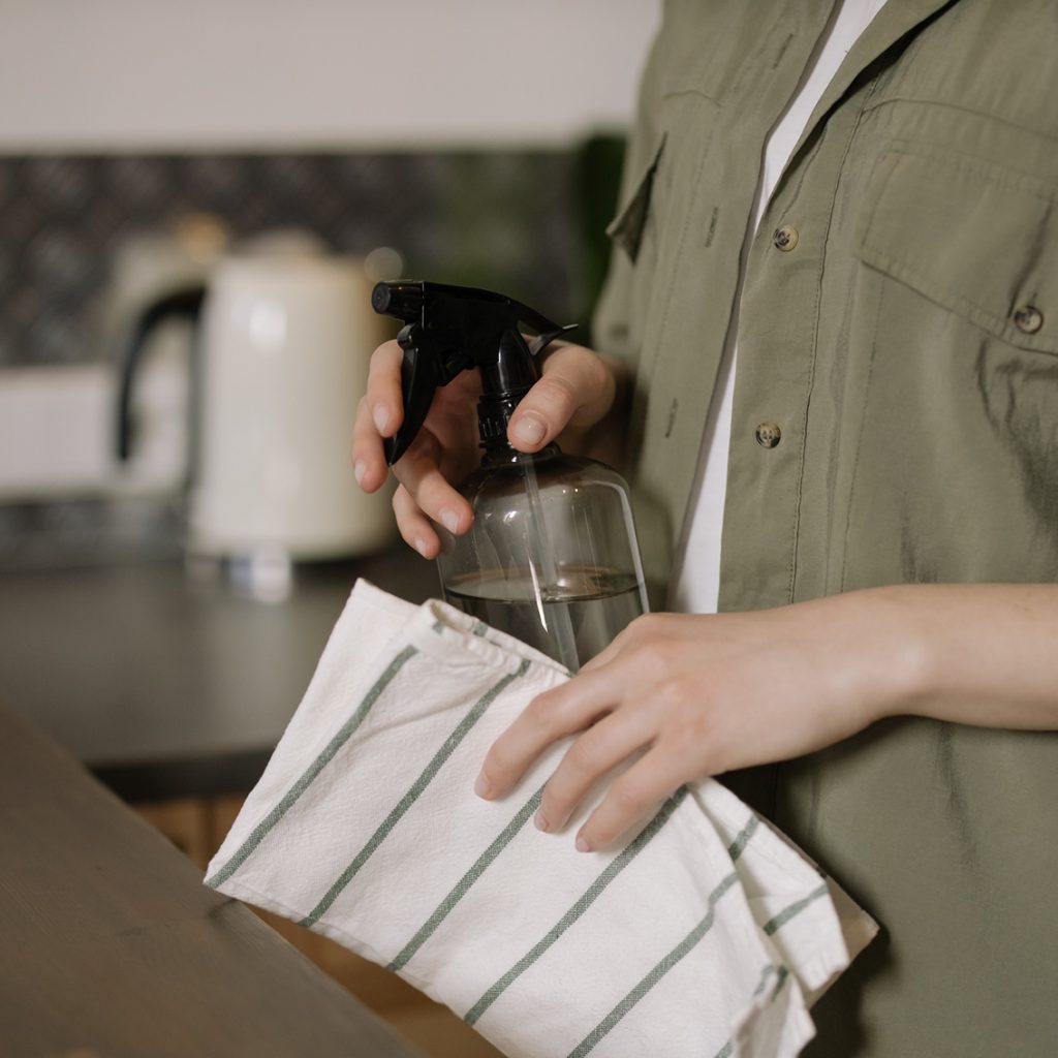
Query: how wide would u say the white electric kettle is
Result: Approx. 0.210 meters
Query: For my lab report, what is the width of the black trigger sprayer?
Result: Approx. 0.069 meters
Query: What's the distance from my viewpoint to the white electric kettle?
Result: Approx. 1.418 meters
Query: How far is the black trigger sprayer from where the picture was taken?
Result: Approx. 0.821 meters
